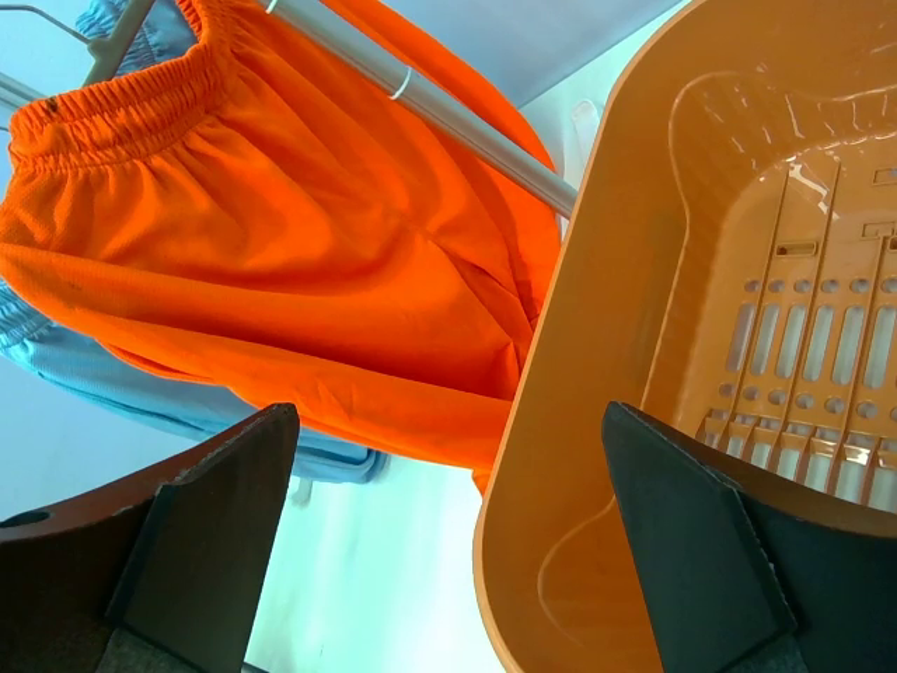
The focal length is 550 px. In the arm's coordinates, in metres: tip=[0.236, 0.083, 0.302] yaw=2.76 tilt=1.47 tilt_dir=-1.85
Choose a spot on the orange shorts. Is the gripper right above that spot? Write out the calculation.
Orange shorts: pixel (229, 211)
Where the gripper would land: (803, 550)
Offset right in the image ~ -0.183 m
Offset up in the image ~ 0.197 m
Image right, in the arm's axes = (cos(yaw), sin(yaw)) = (cos(2.76), sin(2.76)) = (-0.928, 0.372)
Image up, in the arm's axes = (-sin(yaw), cos(yaw)) = (-0.372, -0.928)
Move = offset right * image right + offset up * image up = -0.183 * (-0.928, 0.372) + 0.197 * (-0.372, -0.928) = (0.097, -0.251) m
Target = tip + move = (0.236, 0.083) + (0.097, -0.251) = (0.333, -0.168) m
Length of the move = sqrt(0.097**2 + (-0.251)**2) = 0.269 m
Lined up (within 0.02 m)? 0.269 >= 0.02, so no
